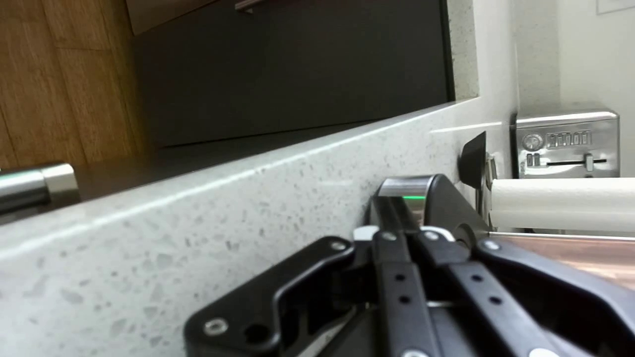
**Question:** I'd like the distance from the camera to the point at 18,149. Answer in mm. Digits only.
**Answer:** 795

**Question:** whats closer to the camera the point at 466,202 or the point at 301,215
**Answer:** point at 301,215

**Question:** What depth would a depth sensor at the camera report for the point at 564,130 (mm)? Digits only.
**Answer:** 763

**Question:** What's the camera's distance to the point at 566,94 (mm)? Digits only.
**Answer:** 971

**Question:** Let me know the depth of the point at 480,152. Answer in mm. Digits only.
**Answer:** 371

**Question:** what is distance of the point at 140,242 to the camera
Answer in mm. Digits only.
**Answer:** 92

